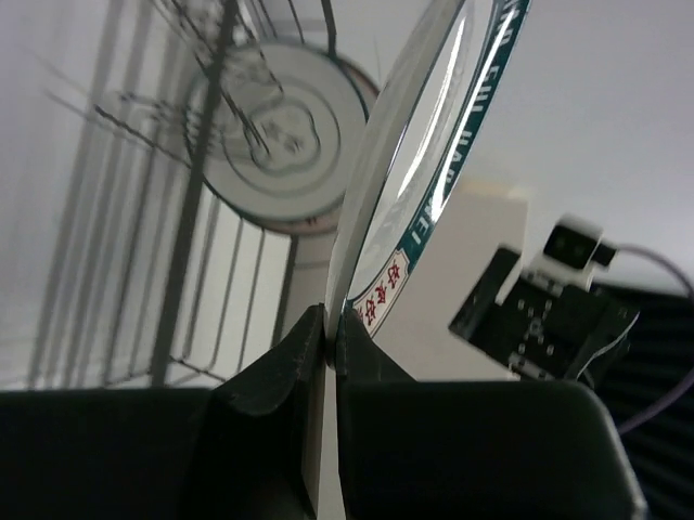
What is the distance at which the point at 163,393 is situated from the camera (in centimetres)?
3.3

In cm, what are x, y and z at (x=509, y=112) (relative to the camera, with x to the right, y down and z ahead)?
(26.2, -24.6, 70.1)

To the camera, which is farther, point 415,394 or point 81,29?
point 81,29

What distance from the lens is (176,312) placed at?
0.432 m

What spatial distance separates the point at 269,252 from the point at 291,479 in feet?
2.249

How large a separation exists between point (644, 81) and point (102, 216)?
2.170 feet

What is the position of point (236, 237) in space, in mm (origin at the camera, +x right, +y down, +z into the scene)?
(-155, -31, 577)

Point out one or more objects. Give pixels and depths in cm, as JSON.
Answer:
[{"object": "plate", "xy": [434, 163], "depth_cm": 20.5}]

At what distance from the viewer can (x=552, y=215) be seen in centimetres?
101.0

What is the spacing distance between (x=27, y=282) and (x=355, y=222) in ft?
0.794

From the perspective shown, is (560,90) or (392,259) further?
(560,90)

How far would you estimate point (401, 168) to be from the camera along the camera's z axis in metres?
0.180

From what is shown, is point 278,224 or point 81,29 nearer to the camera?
point 81,29

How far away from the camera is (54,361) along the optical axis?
0.948ft

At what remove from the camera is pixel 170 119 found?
1.200ft

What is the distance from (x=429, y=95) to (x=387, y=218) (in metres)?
0.053

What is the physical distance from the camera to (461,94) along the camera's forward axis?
194 millimetres

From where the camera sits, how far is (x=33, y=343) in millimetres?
270
